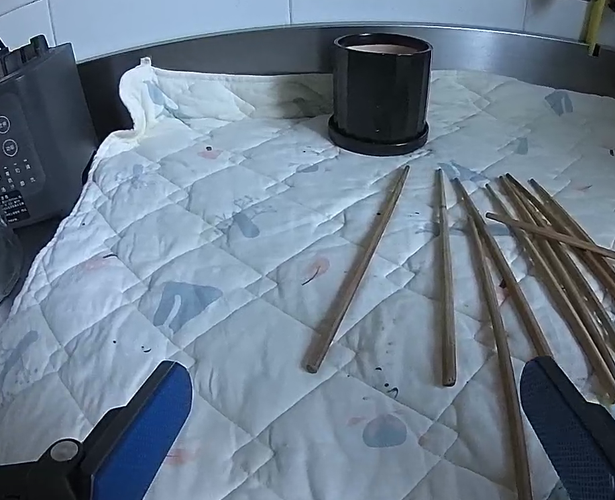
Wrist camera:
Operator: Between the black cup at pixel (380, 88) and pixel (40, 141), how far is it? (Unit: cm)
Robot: The segment joining pixel (40, 141) and the black cup at pixel (380, 88) has a length of 33.6cm.
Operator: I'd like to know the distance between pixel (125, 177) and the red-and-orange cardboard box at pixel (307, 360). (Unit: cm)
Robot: I can't see the red-and-orange cardboard box here.
